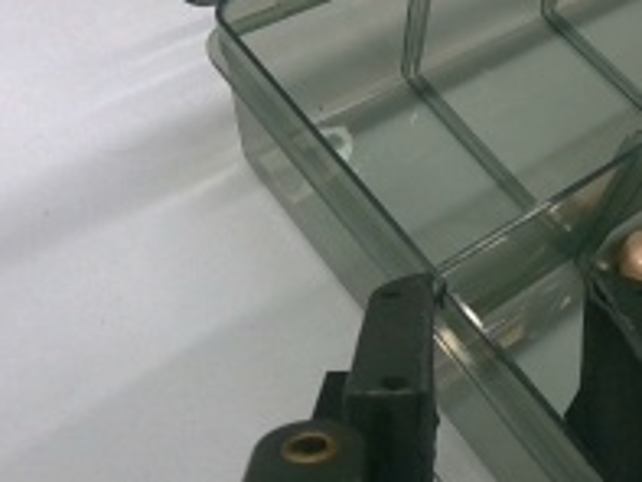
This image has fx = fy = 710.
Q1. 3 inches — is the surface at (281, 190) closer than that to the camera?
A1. no

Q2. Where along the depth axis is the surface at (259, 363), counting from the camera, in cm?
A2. 14.2

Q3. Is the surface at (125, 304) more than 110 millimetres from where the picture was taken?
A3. yes

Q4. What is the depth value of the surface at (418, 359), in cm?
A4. 7.4

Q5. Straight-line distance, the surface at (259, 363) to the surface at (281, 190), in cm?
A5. 3.9

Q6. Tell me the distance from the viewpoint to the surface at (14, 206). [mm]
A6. 160

